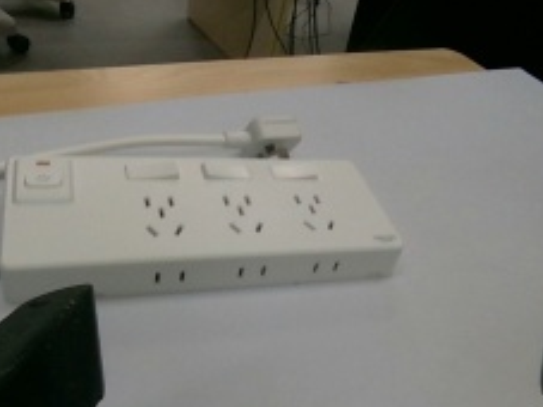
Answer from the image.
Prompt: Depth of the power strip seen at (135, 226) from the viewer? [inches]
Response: Close to 10.4 in.

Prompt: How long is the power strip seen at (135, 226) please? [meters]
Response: close to 0.211 m

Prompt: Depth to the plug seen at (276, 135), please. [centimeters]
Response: It's 34.4 cm away.

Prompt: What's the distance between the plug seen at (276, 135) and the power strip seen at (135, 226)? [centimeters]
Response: Approximately 12.7 cm.

